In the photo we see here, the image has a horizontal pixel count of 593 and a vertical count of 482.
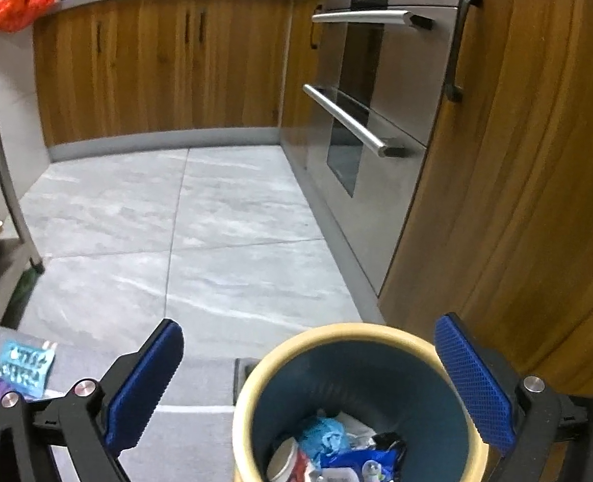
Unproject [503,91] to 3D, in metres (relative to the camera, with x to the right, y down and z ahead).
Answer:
(0.219, -0.159, 0.252)

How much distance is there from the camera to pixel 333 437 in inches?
14.94

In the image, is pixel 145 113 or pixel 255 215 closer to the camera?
pixel 255 215

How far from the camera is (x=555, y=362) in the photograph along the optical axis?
0.209 m

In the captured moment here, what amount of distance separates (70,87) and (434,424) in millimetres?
1673

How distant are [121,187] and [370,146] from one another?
99.6cm

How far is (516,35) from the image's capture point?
21.1 centimetres

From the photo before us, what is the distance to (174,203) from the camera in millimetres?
1016

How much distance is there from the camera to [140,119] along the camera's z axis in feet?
4.039

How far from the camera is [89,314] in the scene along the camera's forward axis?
61.1 centimetres

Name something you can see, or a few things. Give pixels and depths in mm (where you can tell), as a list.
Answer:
- small white tub (290, 462): 344 mm
- rug (188, 457): 239 mm
- bin (249, 405): 267 mm
- blister pack (25, 367)

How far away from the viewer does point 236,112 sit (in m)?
1.330

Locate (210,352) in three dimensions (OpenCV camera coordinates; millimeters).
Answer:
(-175, 226, 594)

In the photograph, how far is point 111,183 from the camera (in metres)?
1.088

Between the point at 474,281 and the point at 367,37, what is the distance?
0.501 meters

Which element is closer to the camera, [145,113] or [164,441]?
[164,441]

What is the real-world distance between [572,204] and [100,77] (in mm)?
1563
